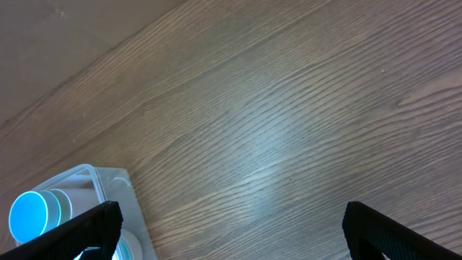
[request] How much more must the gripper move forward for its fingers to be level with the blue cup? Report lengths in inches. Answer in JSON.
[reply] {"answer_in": 7.8}
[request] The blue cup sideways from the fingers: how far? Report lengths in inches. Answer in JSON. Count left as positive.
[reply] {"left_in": 12.0}
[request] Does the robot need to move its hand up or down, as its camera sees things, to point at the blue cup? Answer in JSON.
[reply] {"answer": "down"}
